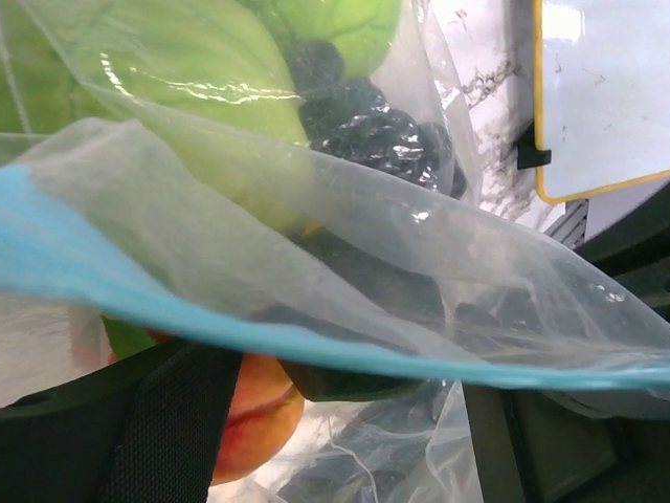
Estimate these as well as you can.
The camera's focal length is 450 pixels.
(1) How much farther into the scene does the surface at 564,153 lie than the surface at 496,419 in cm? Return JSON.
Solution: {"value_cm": 29.7}
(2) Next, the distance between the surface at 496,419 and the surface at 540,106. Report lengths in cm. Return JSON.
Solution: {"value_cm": 34.7}
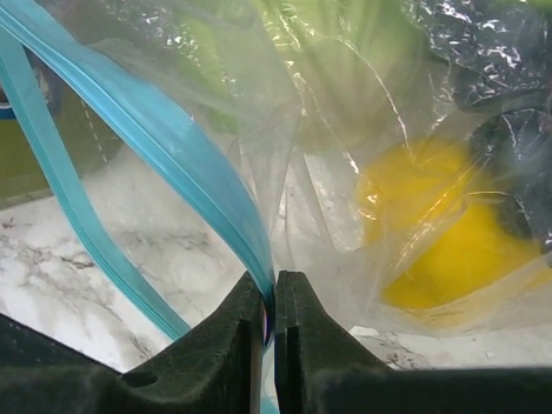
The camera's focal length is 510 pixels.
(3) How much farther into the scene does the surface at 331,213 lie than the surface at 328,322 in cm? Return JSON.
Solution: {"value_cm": 14.4}
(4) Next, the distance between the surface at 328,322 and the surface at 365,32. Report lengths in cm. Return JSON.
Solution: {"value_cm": 11.9}
